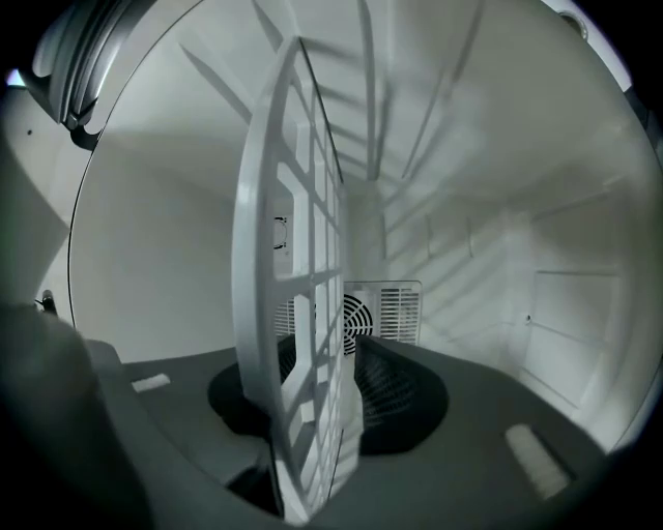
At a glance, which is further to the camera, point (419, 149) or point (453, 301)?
point (453, 301)

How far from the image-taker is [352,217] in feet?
0.627

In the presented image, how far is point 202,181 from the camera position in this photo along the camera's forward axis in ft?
0.436

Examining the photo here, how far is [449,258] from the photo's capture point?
0.573ft

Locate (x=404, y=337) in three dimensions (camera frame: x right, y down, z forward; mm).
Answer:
(98, 101, 184)

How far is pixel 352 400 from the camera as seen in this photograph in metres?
0.179

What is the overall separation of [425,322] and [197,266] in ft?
0.935

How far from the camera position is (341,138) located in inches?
4.26

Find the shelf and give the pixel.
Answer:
(299, 311)

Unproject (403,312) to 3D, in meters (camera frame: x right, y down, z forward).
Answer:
(0.093, 0.064, 0.183)

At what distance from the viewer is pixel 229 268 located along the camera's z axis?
190mm

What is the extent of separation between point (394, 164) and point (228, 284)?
24.6 centimetres

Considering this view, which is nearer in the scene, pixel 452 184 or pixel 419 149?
pixel 419 149

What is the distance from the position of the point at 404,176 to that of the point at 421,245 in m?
0.087

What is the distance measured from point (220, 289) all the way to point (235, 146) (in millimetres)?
161

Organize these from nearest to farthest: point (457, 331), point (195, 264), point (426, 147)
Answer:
1. point (426, 147)
2. point (195, 264)
3. point (457, 331)

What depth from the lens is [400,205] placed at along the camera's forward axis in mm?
183

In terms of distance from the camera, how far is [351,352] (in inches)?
7.06
